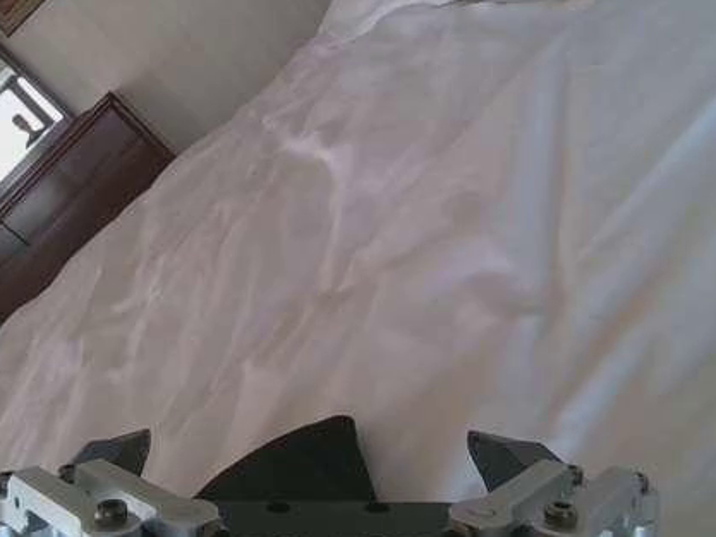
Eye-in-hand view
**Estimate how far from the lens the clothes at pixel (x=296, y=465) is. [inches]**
The distance from the camera to the clothes at pixel (x=296, y=465) is 12.7 inches.

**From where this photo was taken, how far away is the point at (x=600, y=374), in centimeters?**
The depth of the point at (x=600, y=374) is 27.4 centimeters.

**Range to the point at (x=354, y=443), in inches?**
The z-distance from the camera to the point at (x=354, y=443) is 12.8 inches.

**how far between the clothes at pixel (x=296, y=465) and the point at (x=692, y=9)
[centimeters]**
The vector from the clothes at pixel (x=296, y=465) to the point at (x=692, y=9) has a length of 33.2 centimeters.

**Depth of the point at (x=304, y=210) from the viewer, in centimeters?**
The estimated depth of the point at (x=304, y=210) from the camera is 63.3 centimeters.

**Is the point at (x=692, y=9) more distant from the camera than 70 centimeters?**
no

